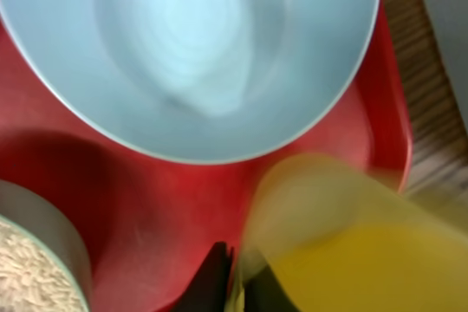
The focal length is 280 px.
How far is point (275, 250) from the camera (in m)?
0.159
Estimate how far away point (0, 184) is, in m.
0.117
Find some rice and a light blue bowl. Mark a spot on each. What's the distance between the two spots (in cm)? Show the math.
Rice: at (13, 280), depth ≈ 11.8 cm
Light blue bowl: at (201, 79), depth ≈ 13.1 cm
Gap across the image ≈ 11.8 cm
Depth gap = 13.1 - 11.8 = 1.3 cm
Straight-line distance = √(gap across the image² + depth gap²) = √(11.8² + 1.3²) = 11.9 cm
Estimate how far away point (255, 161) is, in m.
0.151
